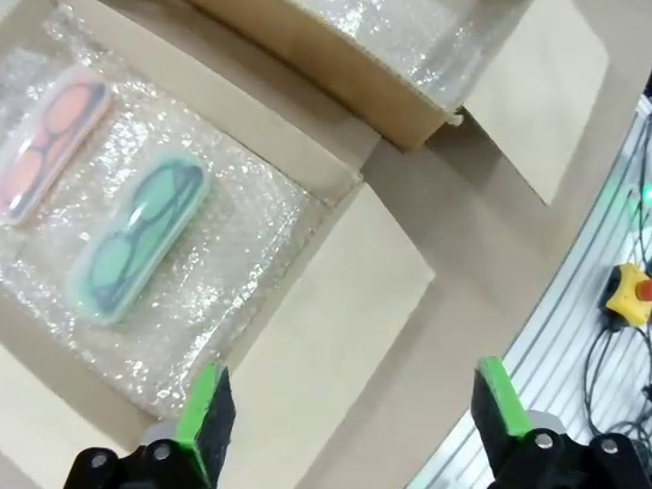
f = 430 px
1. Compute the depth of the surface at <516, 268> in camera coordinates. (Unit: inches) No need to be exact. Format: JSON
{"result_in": 17}
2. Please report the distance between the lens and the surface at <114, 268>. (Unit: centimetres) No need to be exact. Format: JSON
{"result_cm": 34}
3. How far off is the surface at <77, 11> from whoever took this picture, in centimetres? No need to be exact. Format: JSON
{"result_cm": 31}
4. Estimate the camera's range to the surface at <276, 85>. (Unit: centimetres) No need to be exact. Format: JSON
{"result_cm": 39}
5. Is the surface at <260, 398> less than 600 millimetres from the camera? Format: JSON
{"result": true}
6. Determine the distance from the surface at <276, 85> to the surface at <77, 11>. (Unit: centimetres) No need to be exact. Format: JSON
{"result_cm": 21}
